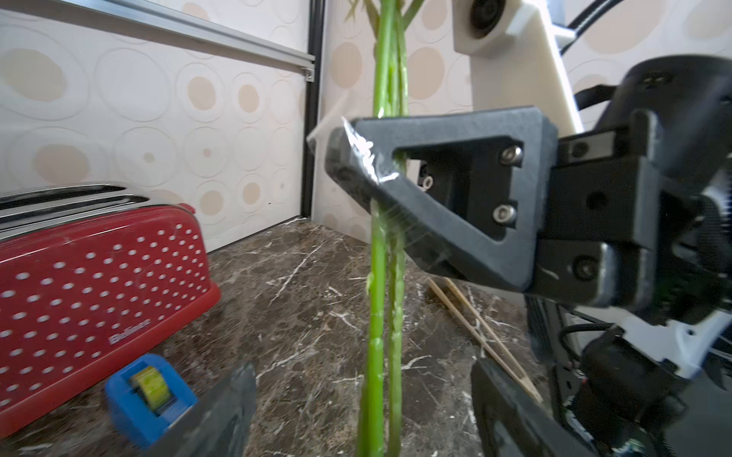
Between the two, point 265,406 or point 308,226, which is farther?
point 308,226

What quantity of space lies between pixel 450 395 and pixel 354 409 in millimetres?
148

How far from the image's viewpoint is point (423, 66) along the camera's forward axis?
617 millimetres

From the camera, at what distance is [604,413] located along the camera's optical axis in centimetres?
31.7

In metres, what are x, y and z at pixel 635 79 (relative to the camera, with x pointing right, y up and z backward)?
(0.158, 0.081, -0.148)

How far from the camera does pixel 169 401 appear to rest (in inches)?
11.32

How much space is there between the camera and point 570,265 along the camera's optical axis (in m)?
0.087

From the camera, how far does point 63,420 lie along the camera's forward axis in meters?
0.288

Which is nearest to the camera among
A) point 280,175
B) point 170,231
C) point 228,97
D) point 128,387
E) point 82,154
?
point 128,387

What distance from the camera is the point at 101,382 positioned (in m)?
0.328

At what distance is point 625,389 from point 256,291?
56.1 centimetres

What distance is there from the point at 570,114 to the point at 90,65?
595 millimetres

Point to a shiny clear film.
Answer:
[366, 158]

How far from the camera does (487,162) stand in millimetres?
101

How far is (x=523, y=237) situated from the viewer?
0.093 metres

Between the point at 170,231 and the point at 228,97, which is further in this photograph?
the point at 228,97

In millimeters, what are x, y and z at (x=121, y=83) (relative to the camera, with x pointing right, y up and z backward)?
(-394, 222, -416)

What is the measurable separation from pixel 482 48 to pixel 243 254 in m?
0.614
